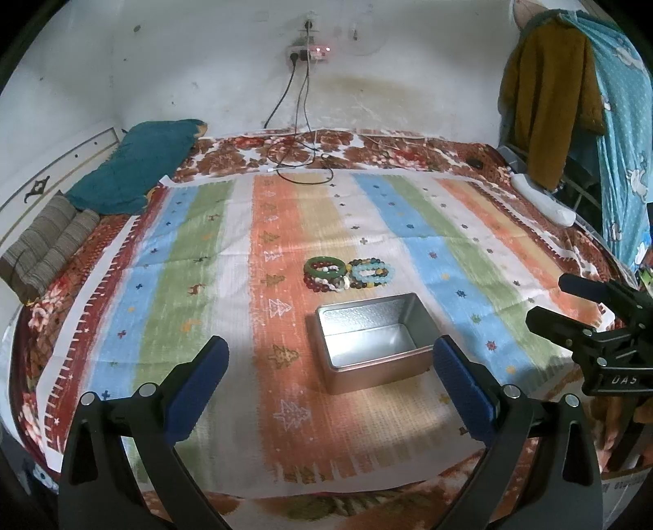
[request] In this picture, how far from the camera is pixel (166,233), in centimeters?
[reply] about 50.5 cm
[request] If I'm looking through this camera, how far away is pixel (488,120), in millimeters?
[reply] about 1058 mm
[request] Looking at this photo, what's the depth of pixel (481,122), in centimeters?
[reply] about 107.3 cm
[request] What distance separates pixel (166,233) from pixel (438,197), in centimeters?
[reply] about 80.1 cm
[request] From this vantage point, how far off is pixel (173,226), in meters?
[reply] about 0.529 m
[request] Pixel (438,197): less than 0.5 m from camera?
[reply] no
